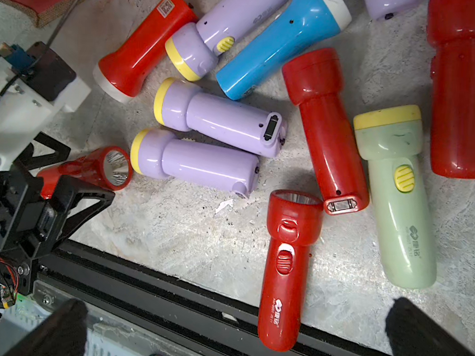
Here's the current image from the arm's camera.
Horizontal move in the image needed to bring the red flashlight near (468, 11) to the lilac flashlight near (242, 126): left.
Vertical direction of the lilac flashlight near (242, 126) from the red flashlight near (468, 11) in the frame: down
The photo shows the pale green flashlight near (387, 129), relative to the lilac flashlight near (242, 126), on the right.
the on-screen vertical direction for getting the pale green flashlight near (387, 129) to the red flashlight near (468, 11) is up
